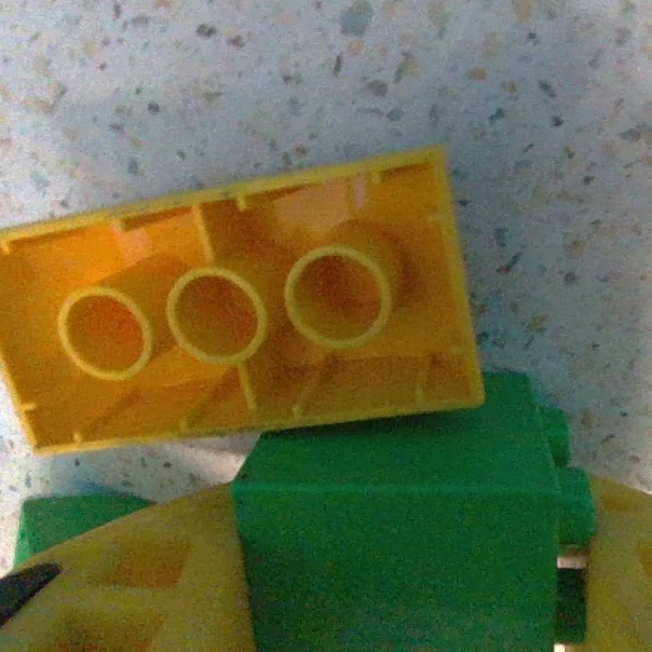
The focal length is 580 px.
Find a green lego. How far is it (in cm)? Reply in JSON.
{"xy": [396, 534], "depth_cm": 6.9}
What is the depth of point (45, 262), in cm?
7.9
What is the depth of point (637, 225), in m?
0.09
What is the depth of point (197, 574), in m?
0.06
